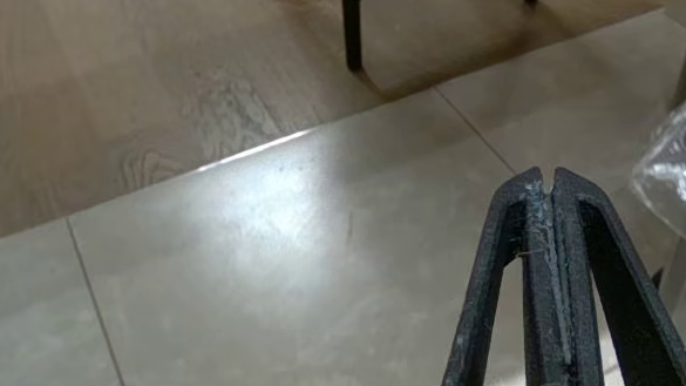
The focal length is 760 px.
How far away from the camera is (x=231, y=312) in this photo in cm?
105.4

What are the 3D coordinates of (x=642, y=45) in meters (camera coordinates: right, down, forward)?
(0.575, -0.287, 1.415)

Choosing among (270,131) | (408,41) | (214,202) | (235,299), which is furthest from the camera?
(408,41)

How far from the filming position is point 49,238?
3.930 feet

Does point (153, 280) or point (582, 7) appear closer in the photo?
point (153, 280)

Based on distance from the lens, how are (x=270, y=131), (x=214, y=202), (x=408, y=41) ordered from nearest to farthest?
1. (x=214, y=202)
2. (x=270, y=131)
3. (x=408, y=41)

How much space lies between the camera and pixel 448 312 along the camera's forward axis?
1007 millimetres

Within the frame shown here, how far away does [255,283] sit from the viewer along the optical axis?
1088 millimetres

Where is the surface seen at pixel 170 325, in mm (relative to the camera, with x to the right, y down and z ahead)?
(-222, 177, 1052)

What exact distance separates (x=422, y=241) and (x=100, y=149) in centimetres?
57.6

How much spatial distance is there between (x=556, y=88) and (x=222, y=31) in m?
0.667

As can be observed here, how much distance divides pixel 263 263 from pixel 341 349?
19.4 centimetres

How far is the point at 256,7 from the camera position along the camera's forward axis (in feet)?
5.370

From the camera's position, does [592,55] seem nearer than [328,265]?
No

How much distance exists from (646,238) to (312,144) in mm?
560

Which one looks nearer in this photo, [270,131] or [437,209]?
[437,209]

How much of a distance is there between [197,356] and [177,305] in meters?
0.094

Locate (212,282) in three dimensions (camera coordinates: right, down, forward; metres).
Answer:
(-0.175, 0.126, 1.100)

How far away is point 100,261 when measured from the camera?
1.149 meters

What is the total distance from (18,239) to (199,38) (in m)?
0.556

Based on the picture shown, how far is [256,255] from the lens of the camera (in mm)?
1130

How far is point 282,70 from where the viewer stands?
147.0 cm

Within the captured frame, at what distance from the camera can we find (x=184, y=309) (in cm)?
107.0
